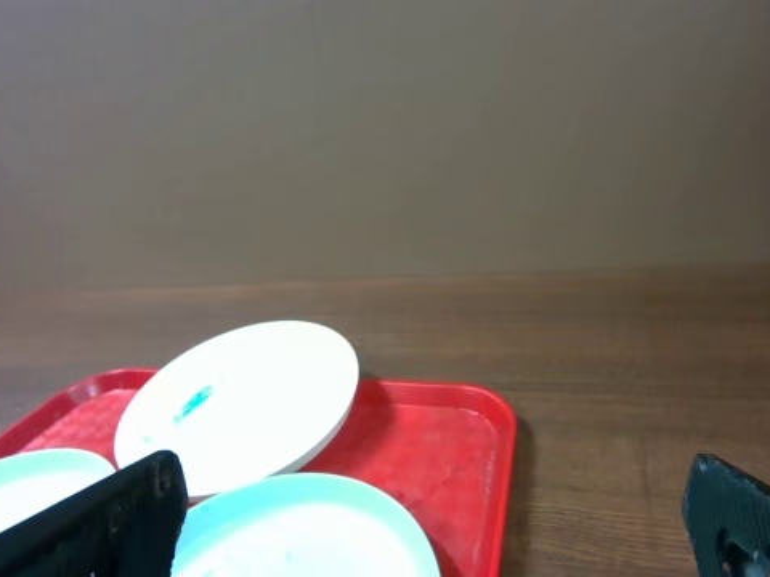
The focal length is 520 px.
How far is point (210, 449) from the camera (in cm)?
38.5
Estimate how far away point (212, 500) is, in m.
0.309
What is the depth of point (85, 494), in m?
0.073
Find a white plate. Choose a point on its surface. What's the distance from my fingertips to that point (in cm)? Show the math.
Where the fingertips would meet: pixel (433, 477), depth ≈ 9.5 cm
White plate: pixel (241, 406), depth ≈ 42.5 cm
Ahead = object depth - fingertip depth = 42.5 - 9.5 = 33.0 cm
Right of the fingertips ≈ -15.8 cm
Down from the fingertips ≈ 6.3 cm
Distance = √(ahead² + right² + down²) = √(33.0² + (-15.8)² + 6.3²) = 37.1 cm
